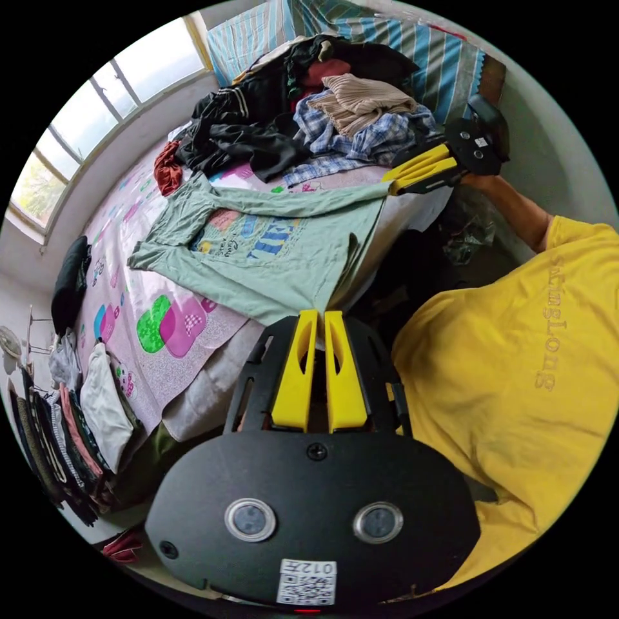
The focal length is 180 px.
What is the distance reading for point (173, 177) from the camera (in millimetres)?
480

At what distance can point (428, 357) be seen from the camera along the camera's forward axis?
0.983 feet

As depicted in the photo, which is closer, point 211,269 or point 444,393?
point 444,393

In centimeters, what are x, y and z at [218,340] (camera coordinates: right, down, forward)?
(-18.4, 5.0, 32.9)

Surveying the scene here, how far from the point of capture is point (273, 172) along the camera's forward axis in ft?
1.386

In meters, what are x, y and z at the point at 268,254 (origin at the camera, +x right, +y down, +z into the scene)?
(-0.085, -0.120, 0.341)

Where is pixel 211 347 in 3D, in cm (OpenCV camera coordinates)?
(-19.6, 6.4, 32.2)

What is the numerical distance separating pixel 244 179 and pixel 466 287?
0.750 m

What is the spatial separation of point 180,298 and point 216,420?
0.984ft

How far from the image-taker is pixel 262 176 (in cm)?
42.9

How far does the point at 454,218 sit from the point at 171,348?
5.188 feet

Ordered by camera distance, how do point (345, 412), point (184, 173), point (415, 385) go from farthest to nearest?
point (184, 173) > point (415, 385) > point (345, 412)

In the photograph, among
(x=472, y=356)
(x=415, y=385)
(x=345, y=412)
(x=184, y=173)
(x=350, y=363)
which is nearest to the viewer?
(x=345, y=412)

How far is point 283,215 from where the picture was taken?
356mm

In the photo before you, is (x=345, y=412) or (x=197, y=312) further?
(x=197, y=312)

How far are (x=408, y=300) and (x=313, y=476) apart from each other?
631 millimetres

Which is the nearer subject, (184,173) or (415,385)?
(415,385)

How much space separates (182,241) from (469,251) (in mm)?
1657

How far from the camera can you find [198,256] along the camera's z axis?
364 millimetres

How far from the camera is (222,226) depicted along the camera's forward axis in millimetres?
386

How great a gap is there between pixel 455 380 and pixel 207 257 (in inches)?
21.15

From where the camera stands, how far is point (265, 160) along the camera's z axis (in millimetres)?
430

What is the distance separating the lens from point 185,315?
1.145 feet
